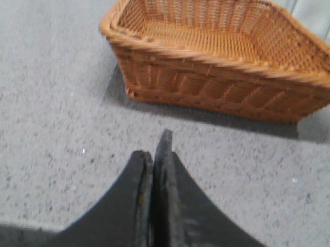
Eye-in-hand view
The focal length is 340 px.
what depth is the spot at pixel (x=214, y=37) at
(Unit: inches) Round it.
21
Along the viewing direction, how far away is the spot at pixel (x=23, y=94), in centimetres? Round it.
30
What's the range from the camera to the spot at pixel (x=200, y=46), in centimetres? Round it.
49
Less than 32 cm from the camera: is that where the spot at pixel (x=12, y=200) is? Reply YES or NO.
YES
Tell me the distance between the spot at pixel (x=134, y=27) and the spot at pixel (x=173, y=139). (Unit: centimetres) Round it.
20
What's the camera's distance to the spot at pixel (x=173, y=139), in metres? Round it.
0.28
